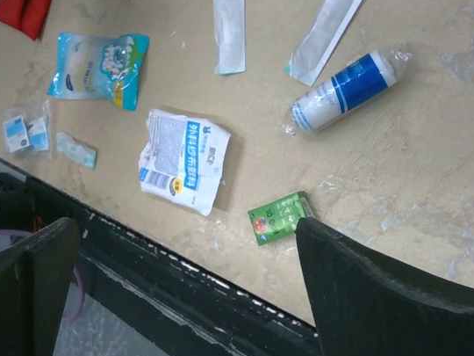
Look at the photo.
The physical length of the small green box comes to roughly 0.057 m.
Comparing how far the white packet at <182, 157> and the small green box are from the camera, the farther is the white packet.
For the small green box, the width is 0.033 m.
